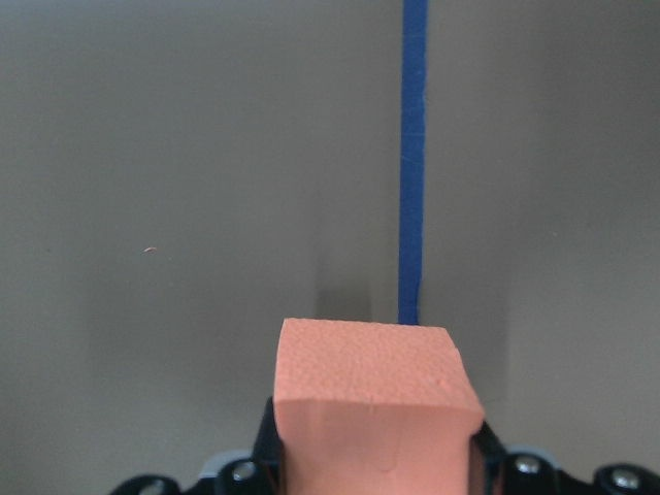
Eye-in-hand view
The point at (169, 262) further away than the point at (427, 444)?
Answer: Yes
Measure the point at (289, 293) to the point at (327, 159), straight line.
Answer: 5.9cm
So is the point at (266, 369) further from the camera than 10cm, would you say?
Answer: Yes
Give me the depth of the point at (196, 447).
Answer: 21.7cm
What's the camera depth reading for the point at (289, 293)?
Answer: 20.7cm
